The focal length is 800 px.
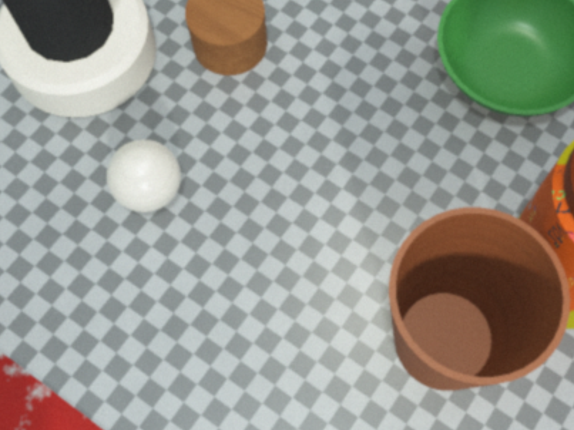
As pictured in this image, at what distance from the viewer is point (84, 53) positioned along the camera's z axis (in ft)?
1.50

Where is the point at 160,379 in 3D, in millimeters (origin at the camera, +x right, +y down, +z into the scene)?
(-66, 86, 431)

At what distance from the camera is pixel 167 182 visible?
438mm

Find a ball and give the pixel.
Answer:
(143, 175)

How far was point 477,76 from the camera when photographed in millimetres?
486

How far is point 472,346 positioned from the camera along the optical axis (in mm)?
428

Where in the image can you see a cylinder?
(227, 26)

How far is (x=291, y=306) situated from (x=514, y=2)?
0.775 feet

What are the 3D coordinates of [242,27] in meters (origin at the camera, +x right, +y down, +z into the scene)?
(-0.026, -0.109, 0.466)

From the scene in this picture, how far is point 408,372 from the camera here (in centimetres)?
42.5

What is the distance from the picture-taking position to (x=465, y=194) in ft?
1.52

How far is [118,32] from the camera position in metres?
0.47

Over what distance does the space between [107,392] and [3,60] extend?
0.638 feet

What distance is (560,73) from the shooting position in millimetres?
482
